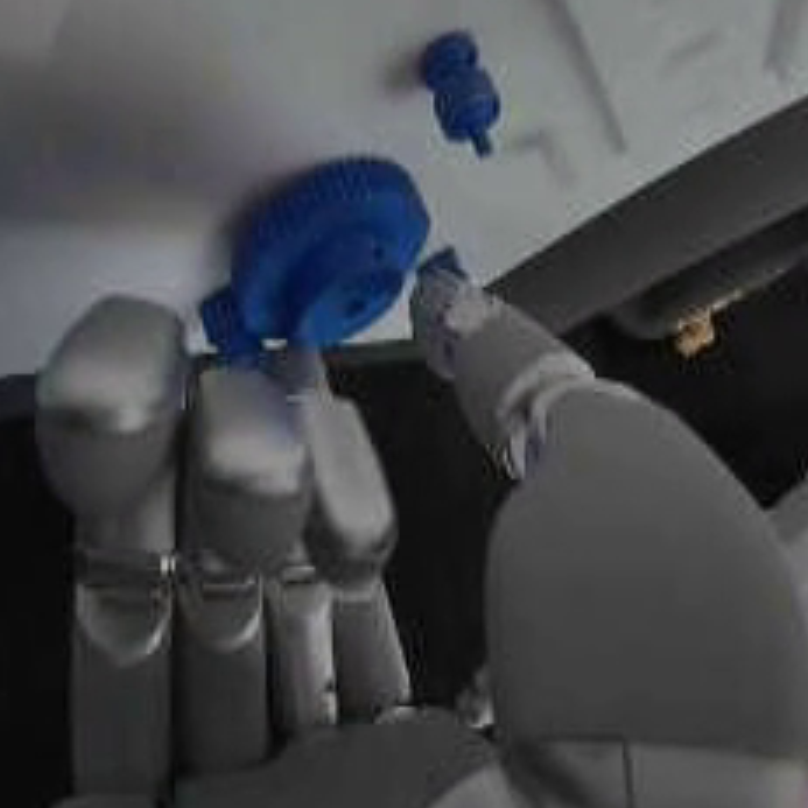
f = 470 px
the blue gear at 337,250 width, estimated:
0.042 meters.
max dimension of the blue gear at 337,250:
0.074 meters.
